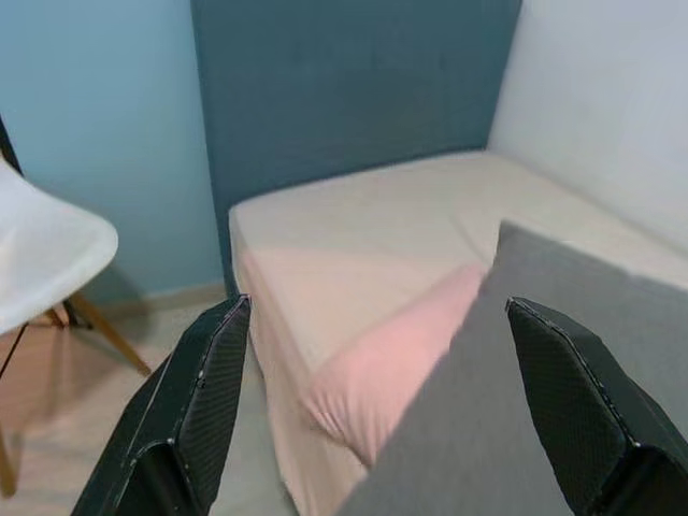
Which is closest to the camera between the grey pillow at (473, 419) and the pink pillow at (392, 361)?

The grey pillow.

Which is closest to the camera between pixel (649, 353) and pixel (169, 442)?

Pixel (169, 442).

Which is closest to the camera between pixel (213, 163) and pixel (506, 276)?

Pixel (506, 276).

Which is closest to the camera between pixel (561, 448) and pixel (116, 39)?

Pixel (561, 448).

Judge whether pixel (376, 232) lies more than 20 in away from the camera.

Yes.

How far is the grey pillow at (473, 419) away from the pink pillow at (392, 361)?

6.5 in.

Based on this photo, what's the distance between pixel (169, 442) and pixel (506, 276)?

17.3 in.

